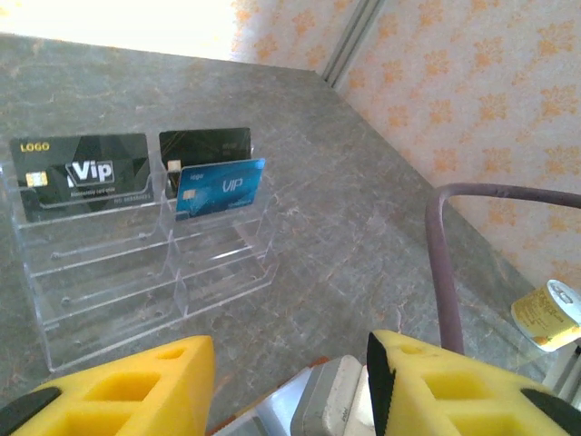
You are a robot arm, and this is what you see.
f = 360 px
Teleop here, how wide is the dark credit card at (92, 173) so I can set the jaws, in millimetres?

52 mm

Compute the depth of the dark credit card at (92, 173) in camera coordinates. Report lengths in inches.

9.6 in

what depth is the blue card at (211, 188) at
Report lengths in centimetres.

31.0 cm

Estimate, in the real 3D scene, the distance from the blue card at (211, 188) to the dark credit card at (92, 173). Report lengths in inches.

3.8 in

